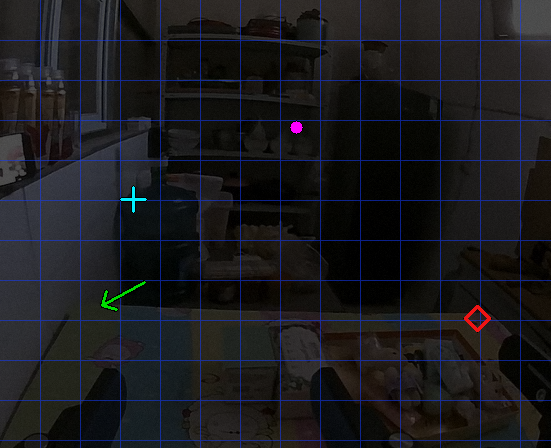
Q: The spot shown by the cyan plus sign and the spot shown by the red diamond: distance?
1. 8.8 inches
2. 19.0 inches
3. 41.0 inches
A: 3. 41.0 inches
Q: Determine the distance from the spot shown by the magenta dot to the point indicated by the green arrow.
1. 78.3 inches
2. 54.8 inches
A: 1. 78.3 inches
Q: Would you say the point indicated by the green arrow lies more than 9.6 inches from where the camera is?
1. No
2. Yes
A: 2. Yes
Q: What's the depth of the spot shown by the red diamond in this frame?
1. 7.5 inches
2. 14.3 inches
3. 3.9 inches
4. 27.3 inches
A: 4. 27.3 inches
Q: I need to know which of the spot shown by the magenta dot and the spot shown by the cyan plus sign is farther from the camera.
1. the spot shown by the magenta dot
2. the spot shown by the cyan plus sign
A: 1. the spot shown by the magenta dot
